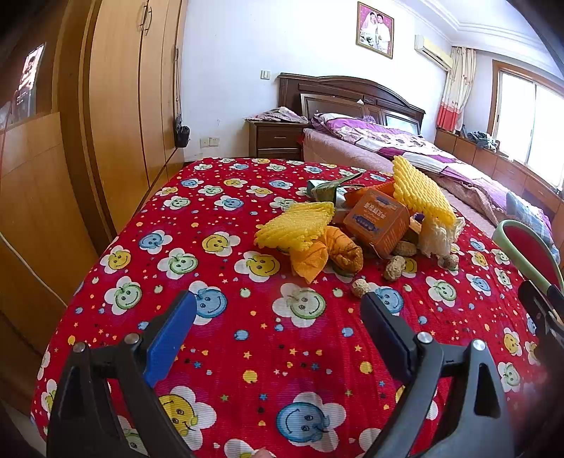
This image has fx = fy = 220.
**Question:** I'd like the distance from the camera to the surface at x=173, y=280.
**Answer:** 164 millimetres

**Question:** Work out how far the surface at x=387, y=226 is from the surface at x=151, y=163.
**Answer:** 989 millimetres

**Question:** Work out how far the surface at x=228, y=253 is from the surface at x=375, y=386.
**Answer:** 164 millimetres

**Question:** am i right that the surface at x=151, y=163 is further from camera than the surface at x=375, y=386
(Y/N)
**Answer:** Y

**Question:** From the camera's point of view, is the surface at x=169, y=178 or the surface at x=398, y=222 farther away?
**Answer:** The surface at x=169, y=178

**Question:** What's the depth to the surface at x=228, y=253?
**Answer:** 199 millimetres

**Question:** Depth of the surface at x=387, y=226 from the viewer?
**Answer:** 174 millimetres

